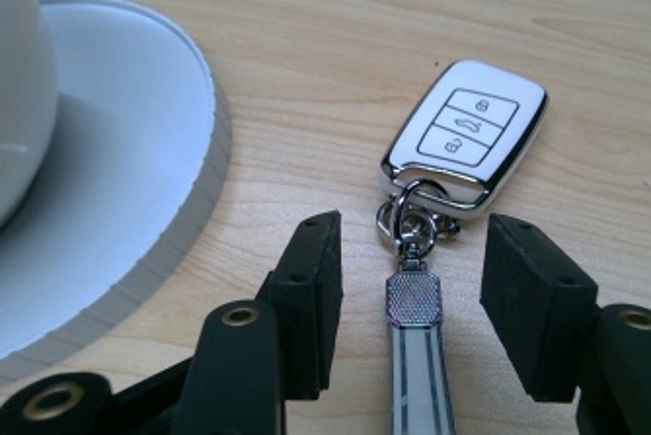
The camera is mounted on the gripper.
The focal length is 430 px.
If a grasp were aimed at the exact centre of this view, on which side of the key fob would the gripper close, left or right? left
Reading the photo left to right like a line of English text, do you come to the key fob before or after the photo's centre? after
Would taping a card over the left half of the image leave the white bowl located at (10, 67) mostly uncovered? no
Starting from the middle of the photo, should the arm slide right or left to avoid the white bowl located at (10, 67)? right
